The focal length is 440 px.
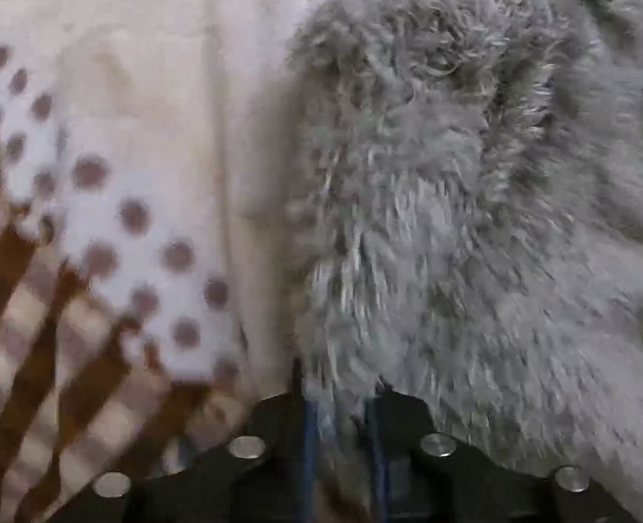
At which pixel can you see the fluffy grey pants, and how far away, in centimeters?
(577, 204), 11.5 centimeters

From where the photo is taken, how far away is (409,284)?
0.333ft

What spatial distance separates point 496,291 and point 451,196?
0.029 metres

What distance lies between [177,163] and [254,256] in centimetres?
3.5

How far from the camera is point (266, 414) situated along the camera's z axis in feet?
0.283

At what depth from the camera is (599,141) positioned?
11.4 centimetres

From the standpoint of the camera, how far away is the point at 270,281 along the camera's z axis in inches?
4.82

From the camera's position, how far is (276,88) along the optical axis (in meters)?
0.117

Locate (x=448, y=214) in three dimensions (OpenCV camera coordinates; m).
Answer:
(0.032, -0.012, 0.106)

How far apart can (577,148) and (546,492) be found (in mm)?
100

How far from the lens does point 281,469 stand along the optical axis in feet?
0.242

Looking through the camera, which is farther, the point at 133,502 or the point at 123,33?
the point at 123,33

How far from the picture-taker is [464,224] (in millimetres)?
109

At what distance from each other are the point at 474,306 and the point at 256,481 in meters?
0.070

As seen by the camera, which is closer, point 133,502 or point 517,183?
point 133,502

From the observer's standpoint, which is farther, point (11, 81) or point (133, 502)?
point (11, 81)

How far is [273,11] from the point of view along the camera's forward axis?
11.4cm

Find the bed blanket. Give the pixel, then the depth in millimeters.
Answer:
(77,61), 110 millimeters

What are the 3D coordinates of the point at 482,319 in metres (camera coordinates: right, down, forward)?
(0.042, 0.015, 0.109)
